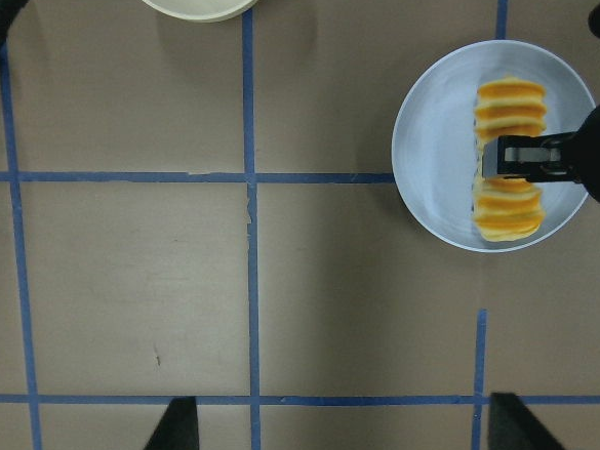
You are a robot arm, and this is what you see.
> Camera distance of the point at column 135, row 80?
About 18.6 inches
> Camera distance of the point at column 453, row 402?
About 20.1 inches
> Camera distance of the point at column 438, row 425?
About 20.2 inches
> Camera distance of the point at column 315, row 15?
About 18.2 inches
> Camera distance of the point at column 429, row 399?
About 20.1 inches
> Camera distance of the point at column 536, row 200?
About 17.4 inches
